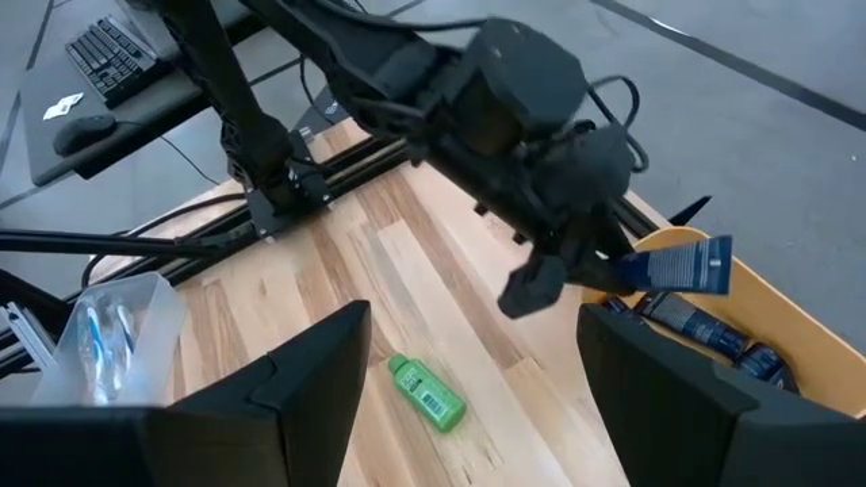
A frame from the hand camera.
the small green bottle lateral position vs fingertips - 10 millimeters left
fingertip line-up move for the yellow bin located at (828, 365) - 311 millimeters right; 162 millimeters down
gripper advance needed to reach the small green bottle - 272 millimeters
